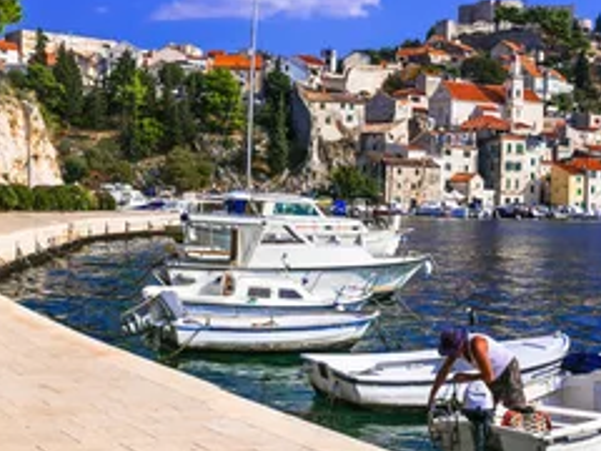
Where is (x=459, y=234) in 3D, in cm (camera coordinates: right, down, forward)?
(1233, 62, 7007)

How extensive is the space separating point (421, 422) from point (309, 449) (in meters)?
5.69

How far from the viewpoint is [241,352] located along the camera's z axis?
15.2 m

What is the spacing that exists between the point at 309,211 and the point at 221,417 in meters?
19.5

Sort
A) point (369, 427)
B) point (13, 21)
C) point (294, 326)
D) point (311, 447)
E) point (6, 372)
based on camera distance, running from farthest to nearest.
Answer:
1. point (13, 21)
2. point (294, 326)
3. point (369, 427)
4. point (6, 372)
5. point (311, 447)

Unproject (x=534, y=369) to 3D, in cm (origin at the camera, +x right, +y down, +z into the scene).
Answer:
(325, 202, 1274)

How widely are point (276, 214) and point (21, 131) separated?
2178cm

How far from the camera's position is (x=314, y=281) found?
65.4 feet

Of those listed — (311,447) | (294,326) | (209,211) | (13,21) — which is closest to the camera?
(311,447)

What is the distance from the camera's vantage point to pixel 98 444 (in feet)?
19.7

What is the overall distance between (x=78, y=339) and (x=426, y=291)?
19.2 m

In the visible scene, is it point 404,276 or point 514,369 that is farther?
point 404,276

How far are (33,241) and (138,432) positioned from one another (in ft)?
69.8

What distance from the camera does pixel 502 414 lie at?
29.3ft

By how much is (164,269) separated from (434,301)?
9071mm

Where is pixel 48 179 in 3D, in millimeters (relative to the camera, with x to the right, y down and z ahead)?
(-14127, -2582, 46203)

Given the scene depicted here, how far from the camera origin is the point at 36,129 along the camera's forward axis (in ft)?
147

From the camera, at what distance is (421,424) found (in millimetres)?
11641

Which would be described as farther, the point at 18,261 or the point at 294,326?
the point at 18,261

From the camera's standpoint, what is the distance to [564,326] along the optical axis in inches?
894

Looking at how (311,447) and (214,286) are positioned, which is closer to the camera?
(311,447)

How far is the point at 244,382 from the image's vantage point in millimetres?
13611

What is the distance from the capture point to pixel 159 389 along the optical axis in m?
7.75
